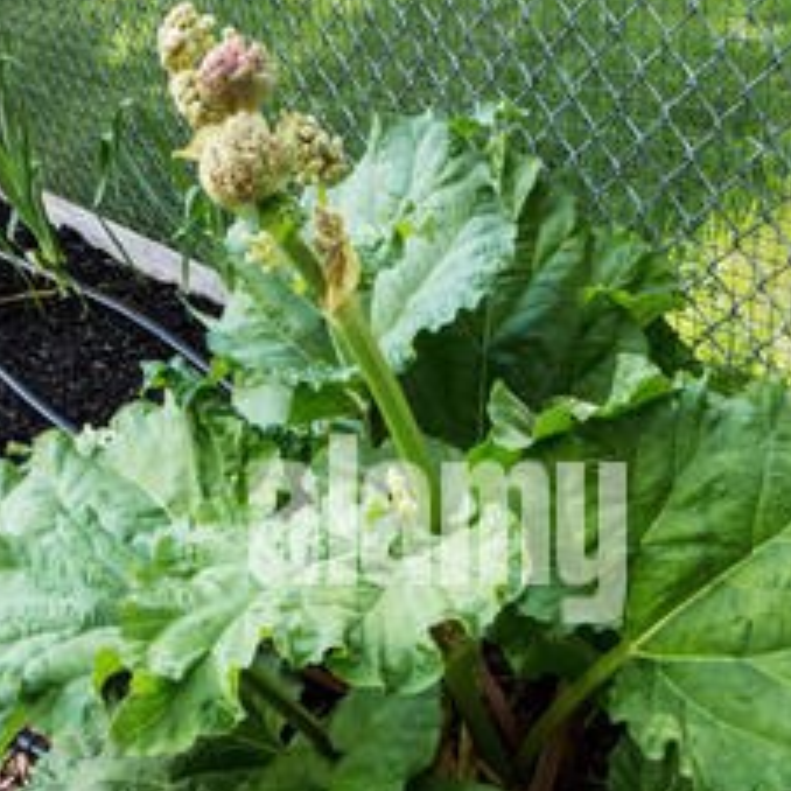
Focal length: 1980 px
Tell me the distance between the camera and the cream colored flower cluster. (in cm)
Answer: 126
